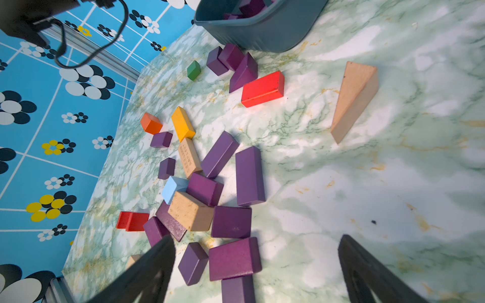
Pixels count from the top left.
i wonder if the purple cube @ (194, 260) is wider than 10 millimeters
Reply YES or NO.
YES
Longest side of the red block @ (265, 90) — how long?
60 millimeters
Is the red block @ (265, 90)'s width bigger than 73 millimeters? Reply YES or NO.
NO
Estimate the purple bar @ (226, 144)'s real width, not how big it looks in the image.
30 millimeters
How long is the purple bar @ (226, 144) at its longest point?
61 millimeters
